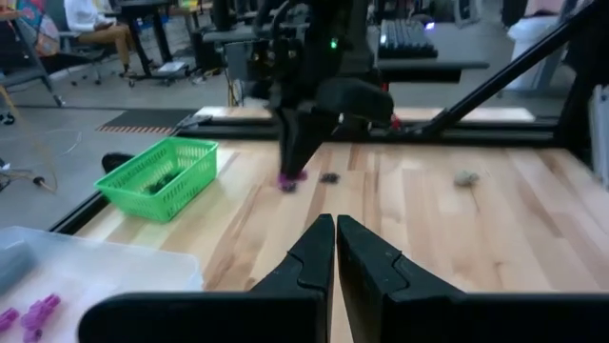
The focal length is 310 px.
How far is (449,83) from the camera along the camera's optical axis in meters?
0.810

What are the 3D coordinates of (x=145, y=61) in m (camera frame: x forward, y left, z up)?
(3.981, 2.111, 1.467)

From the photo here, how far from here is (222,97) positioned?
3.429 meters

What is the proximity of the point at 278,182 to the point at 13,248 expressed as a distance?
1.074 feet

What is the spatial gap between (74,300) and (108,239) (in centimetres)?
9.6

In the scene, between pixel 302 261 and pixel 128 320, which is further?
pixel 302 261

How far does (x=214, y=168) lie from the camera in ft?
1.658

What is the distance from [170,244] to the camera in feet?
1.288

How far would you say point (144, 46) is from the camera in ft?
14.074

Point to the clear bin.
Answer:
(39, 310)

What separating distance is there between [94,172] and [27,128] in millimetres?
1531

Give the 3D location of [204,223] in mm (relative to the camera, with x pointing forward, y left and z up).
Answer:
(423, 142, -68)

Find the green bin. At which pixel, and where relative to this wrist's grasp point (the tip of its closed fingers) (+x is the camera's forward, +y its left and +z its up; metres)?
(156, 176), offset (0.404, 0.262, 0.015)

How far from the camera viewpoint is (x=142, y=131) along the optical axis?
2854 mm

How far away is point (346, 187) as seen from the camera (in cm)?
46.9

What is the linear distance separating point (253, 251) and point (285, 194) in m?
0.115

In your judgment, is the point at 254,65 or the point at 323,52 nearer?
the point at 254,65

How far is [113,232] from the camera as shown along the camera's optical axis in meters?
0.420
